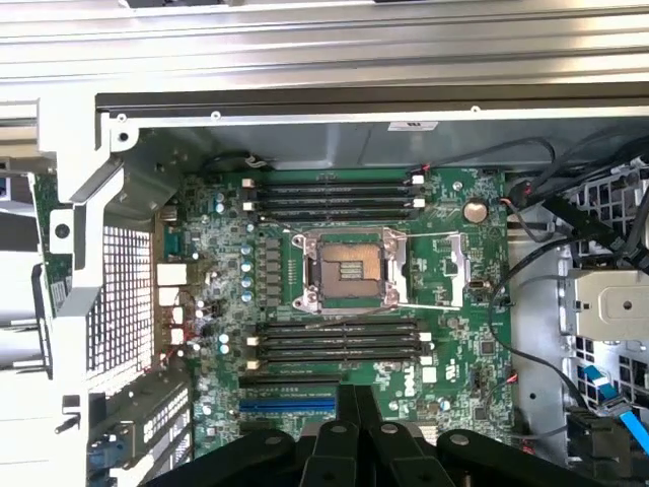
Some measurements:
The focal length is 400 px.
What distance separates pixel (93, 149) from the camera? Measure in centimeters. 21.0 cm
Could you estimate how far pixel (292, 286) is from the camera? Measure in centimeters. 35.8 cm
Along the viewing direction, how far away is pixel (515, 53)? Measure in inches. 14.9 in
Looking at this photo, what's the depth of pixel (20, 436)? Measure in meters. 0.369 m
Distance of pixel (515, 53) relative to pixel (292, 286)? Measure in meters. 0.306 m
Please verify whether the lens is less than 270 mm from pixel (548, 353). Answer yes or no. No
